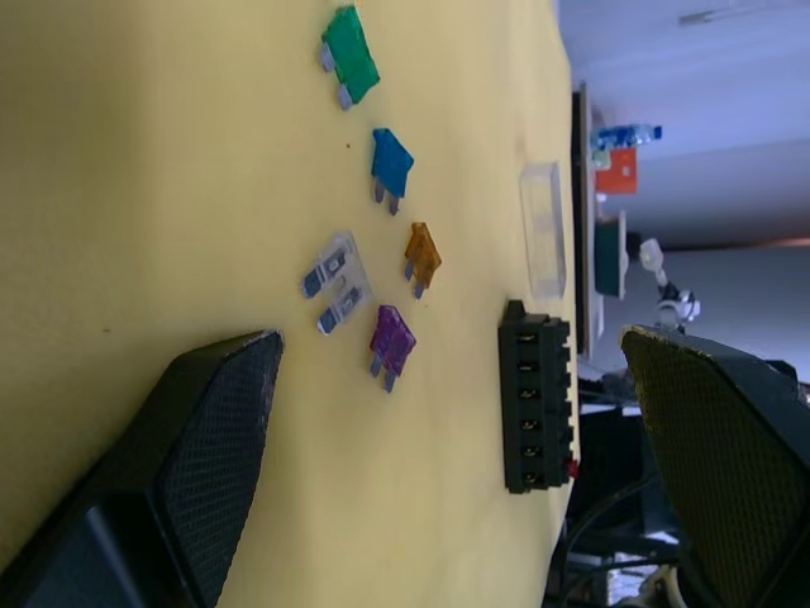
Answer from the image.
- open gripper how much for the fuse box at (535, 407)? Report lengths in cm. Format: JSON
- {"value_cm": 3.7}
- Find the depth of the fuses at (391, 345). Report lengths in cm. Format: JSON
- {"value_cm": 13.9}
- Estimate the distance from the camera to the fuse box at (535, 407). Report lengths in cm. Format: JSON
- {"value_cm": 26.4}
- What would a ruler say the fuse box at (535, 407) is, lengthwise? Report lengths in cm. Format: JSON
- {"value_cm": 9.5}
